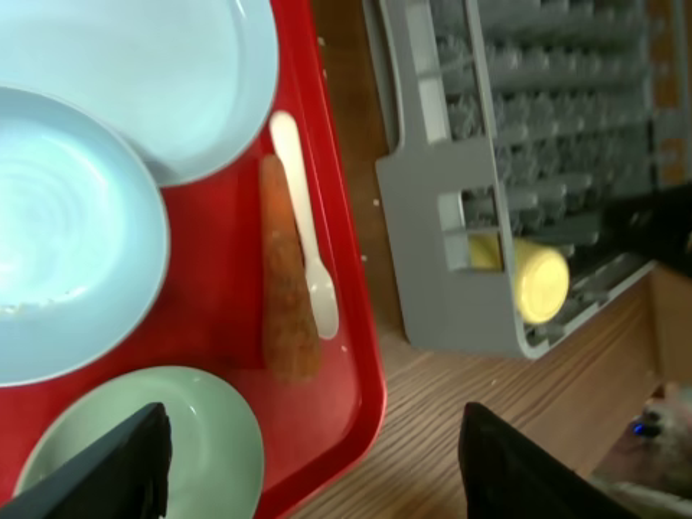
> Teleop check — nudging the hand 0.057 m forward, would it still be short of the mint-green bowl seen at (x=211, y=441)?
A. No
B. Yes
B. Yes
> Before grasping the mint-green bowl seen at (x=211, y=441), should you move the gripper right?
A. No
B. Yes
A. No
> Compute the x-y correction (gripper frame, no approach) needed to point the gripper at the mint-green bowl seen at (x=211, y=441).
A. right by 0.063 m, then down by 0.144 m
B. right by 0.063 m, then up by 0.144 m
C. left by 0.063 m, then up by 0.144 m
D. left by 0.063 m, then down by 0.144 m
D. left by 0.063 m, then down by 0.144 m
